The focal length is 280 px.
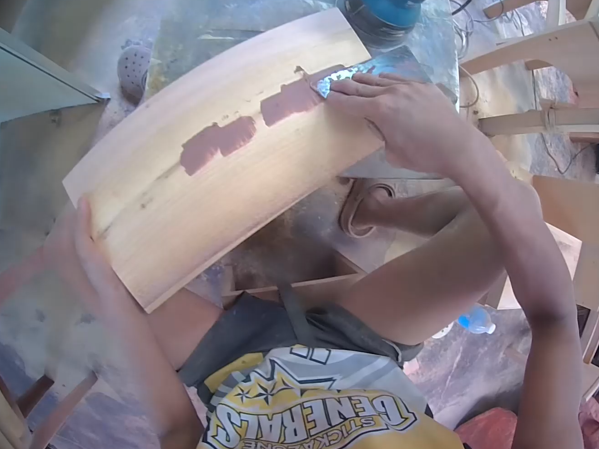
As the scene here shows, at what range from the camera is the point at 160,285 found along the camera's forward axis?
286 mm

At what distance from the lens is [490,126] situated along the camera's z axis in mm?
731

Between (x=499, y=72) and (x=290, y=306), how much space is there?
3.692 feet

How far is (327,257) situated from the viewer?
0.725 m

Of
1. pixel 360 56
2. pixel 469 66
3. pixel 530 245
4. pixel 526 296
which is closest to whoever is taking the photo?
pixel 530 245

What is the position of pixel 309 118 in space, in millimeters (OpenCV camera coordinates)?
(9, -120, 300)

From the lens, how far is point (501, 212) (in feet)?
0.647

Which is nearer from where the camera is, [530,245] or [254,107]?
[530,245]

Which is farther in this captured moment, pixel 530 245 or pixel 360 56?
pixel 360 56

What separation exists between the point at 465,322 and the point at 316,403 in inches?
24.90

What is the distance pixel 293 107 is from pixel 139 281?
26.2 centimetres

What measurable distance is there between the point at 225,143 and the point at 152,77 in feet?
0.477

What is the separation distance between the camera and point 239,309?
17.60 inches

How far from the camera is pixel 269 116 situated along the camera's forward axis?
29.2 centimetres

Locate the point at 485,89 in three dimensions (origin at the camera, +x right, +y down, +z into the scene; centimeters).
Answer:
(65.2, -50.6, 76.4)

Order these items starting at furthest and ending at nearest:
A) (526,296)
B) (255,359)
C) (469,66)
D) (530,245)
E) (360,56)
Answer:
(469,66) → (255,359) → (360,56) → (526,296) → (530,245)

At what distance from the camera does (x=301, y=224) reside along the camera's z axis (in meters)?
0.715

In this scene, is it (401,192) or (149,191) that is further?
(401,192)

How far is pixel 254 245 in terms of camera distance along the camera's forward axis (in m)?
0.699

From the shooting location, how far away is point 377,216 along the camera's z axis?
0.602m

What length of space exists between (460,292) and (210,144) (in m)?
0.351

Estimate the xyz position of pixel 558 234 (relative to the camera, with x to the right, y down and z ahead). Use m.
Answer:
(0.588, 0.016, 0.438)

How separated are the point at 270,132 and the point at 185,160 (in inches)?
3.81
